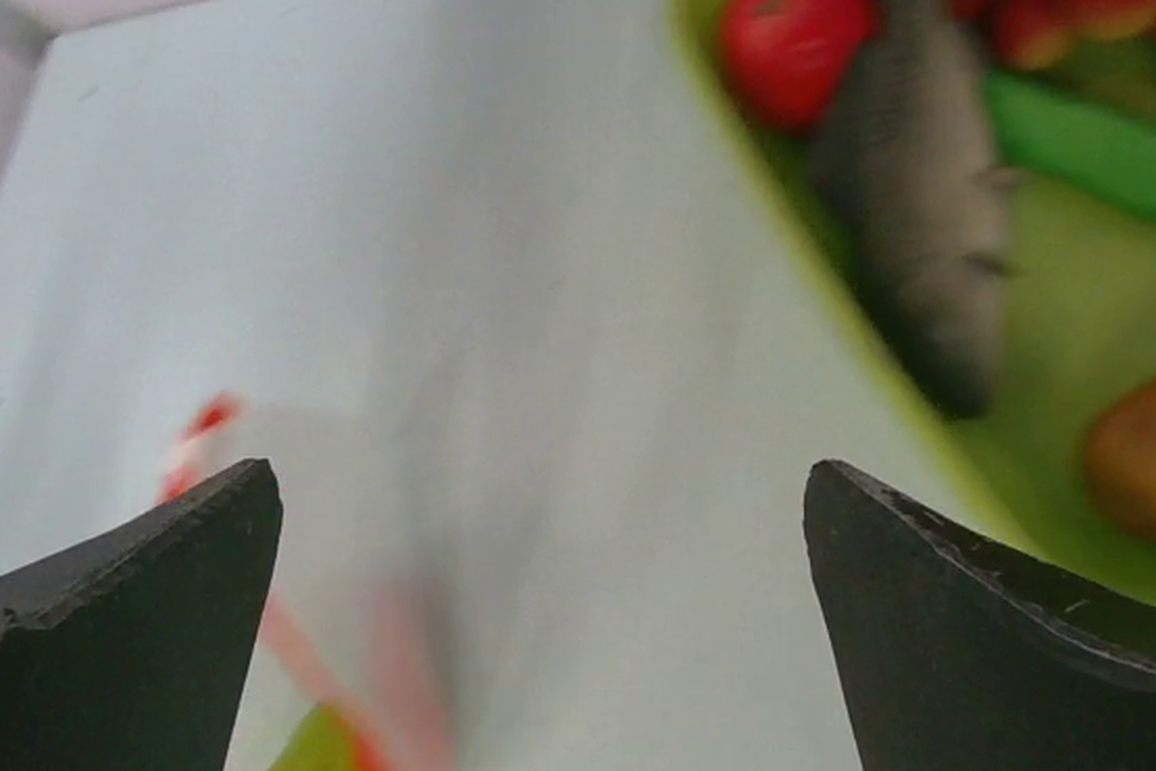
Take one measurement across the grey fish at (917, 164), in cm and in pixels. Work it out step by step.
Physical span ≈ 7.8 cm
Opposite edges: (809, 157), (1012, 172)
Span in the image = √((1012 − 809)² + (172 − 157)²) = 204 px
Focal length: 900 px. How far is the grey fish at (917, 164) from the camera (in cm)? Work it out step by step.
Distance = focal length × physical span ÷ span in the image = 900 × 7.8 ÷ 204 = 34.4 cm
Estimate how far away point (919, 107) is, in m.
0.358
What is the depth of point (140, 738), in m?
0.098
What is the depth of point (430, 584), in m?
0.444
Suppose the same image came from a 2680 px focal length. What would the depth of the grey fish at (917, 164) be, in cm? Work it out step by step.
Distance = focal length × physical span ÷ span in the image = 2680 × 7.8 ÷ 204 = 102.5 cm
